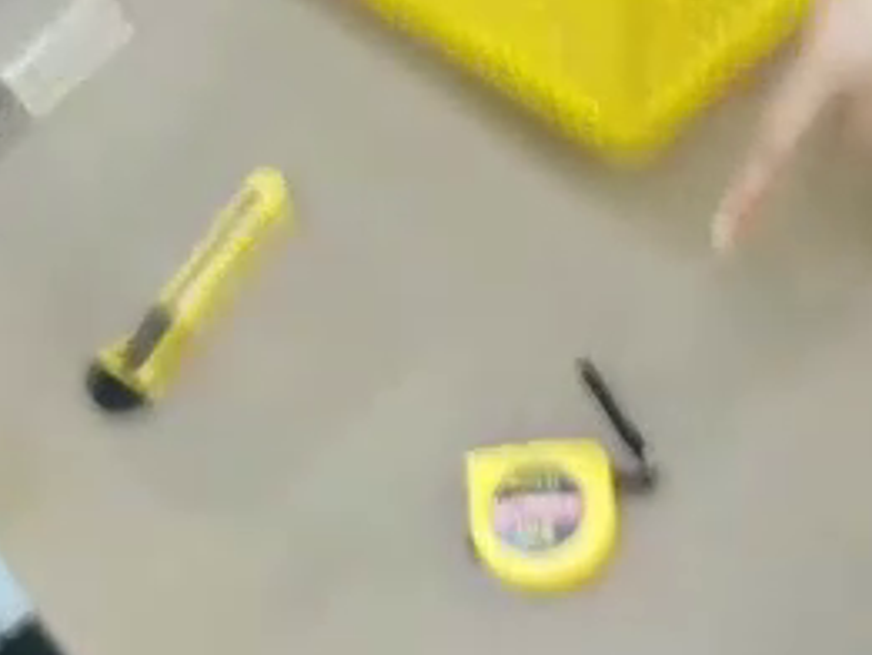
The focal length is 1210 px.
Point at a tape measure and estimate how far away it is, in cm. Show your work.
Location: (546, 492)
Opposite edges: (478, 558), (635, 428)
Size in pixels = √((635 − 478)² + (558 − 428)²) = 204 px
Physical size ≈ 8.6 cm
Depth = focal length × physical size ÷ size in pixels = 1210 × 8.6 ÷ 204 = 51.0 cm
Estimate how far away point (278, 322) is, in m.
0.564
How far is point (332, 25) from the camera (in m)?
0.630
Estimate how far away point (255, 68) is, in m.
0.630
